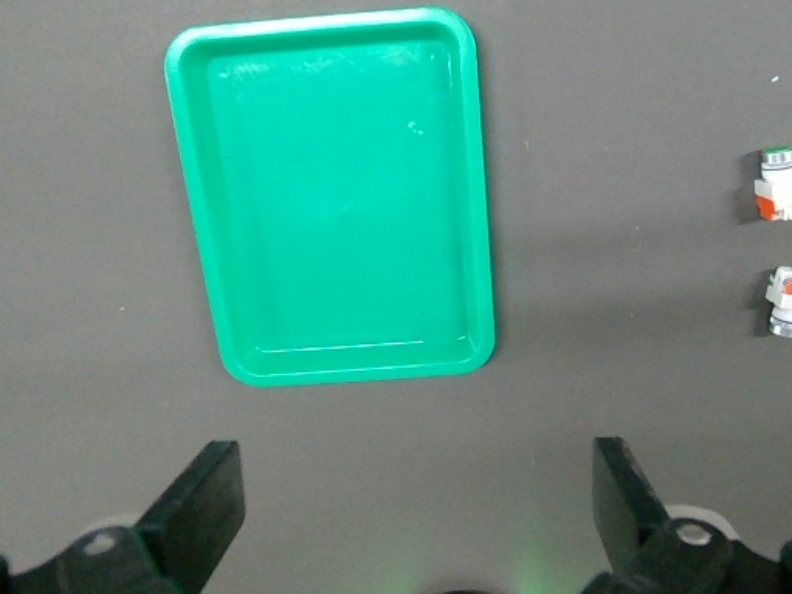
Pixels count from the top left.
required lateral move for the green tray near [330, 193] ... left
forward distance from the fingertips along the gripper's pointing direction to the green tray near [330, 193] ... 0.40 meters
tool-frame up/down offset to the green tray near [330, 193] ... up: 0.08 meters
